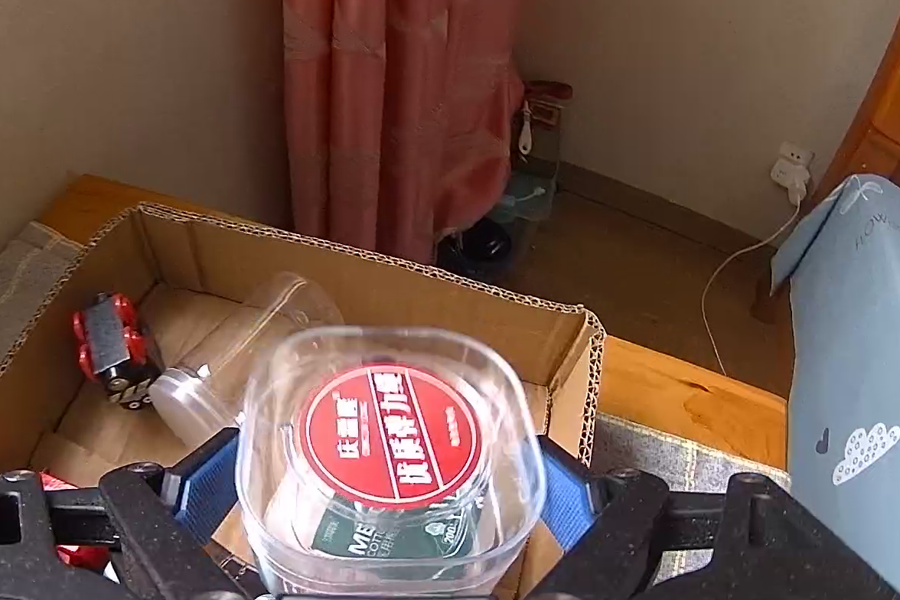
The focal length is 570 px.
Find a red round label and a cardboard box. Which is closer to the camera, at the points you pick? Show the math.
Red round label: at (391, 435), depth ≈ 11.6 cm
Cardboard box: at (183, 266), depth ≈ 31.2 cm
Depths: 11.6 < 31.2
Answer: red round label
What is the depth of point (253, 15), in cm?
56.7
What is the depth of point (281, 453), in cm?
11.3
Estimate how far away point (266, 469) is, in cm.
11.2
